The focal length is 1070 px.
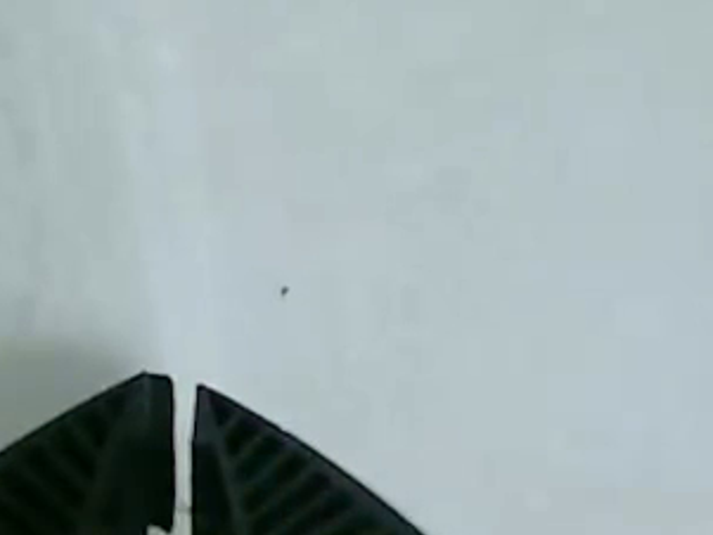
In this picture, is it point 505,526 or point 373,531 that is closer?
point 373,531

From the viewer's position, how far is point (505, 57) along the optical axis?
14.5 centimetres

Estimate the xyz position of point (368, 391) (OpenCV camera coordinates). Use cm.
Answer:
(0.1, 1.6, 13.9)

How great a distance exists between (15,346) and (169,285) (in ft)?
0.067

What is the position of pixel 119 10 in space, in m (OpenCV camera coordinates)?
(-0.029, -0.032, 0.131)

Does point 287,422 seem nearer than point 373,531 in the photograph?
No

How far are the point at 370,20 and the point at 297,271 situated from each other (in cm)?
3.4

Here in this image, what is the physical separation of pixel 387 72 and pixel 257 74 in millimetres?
17

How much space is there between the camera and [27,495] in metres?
0.103

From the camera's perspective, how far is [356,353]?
13.9cm

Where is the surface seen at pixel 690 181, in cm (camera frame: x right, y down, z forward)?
(4.5, -1.2, 15.2)

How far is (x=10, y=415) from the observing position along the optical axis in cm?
12.7

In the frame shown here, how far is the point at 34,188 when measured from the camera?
128mm

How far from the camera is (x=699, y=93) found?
15.2 cm

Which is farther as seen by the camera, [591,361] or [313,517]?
[591,361]

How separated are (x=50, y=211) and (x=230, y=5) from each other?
0.114 ft

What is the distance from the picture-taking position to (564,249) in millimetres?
147

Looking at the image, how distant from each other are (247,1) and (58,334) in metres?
0.049

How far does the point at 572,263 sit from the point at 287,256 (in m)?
0.039

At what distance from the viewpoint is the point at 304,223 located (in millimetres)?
137

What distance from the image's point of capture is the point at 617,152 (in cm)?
14.9
